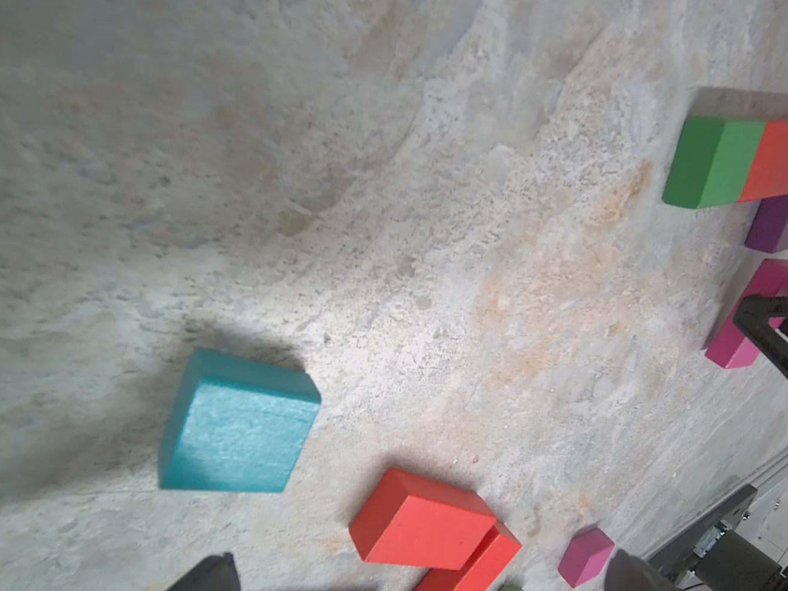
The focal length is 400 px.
<question>Is the gripper currently to the right of the teal block located at (238, 424), so that it must move left? True or false?</question>
<answer>true</answer>
